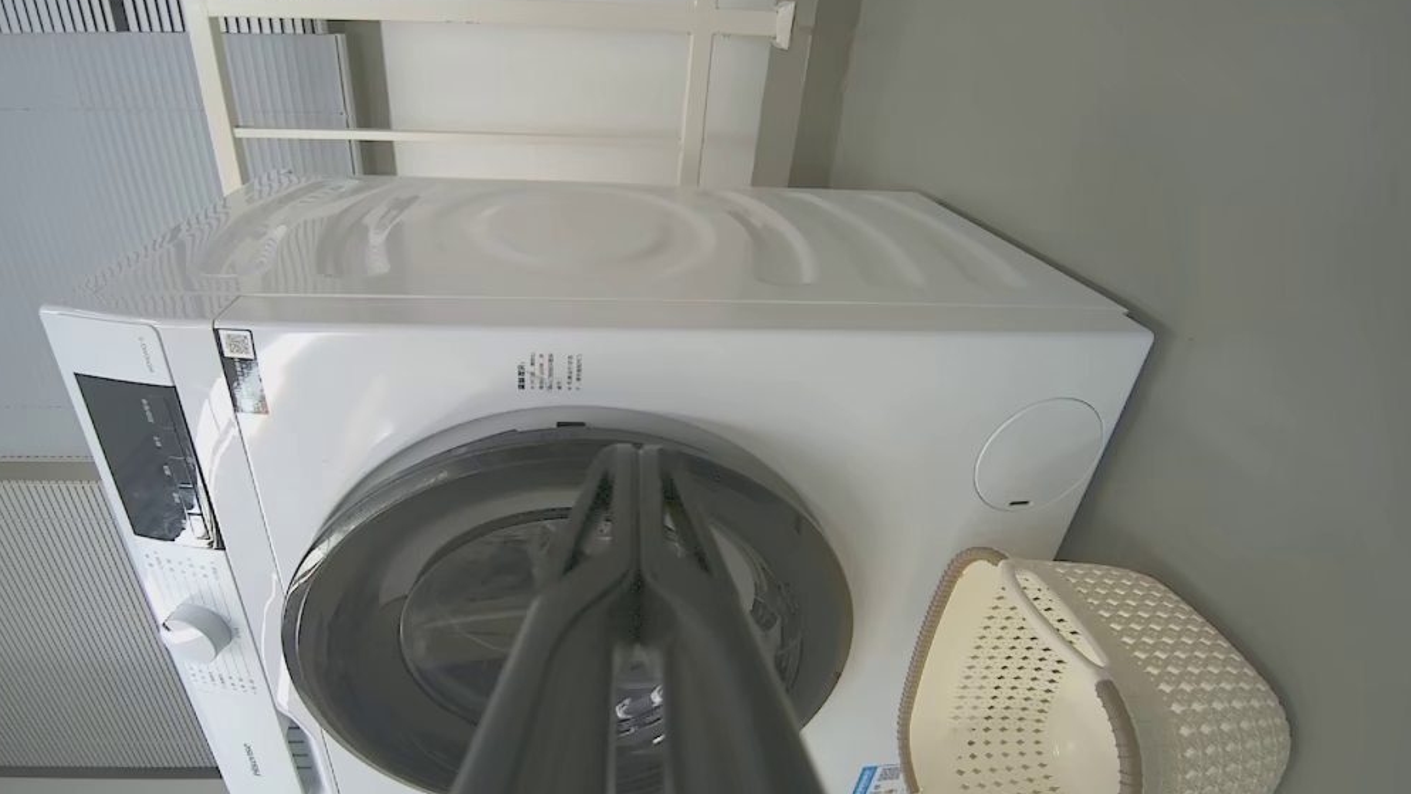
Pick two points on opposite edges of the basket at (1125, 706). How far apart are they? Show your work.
Real size: about 28.4 cm
Opposite edges: (902, 706), (1281, 706)
Size in the image = 1281 - 902 = 379 px
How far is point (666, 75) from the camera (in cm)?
110.4
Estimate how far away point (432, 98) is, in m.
1.11
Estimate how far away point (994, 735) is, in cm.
60.9
